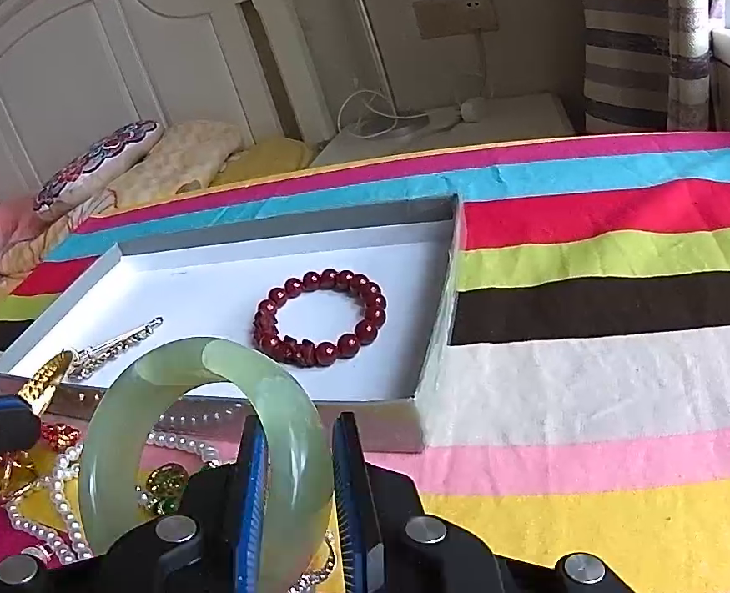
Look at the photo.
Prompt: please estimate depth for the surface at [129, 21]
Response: 108.8 centimeters

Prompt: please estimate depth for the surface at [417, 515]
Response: 8.5 centimeters

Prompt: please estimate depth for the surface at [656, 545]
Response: 13.8 centimeters

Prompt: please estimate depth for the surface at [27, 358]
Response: 30.8 centimeters

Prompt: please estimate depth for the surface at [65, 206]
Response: 99.1 centimeters

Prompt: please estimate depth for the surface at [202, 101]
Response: 119.4 centimeters

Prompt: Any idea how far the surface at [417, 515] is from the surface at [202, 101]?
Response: 130.0 centimeters

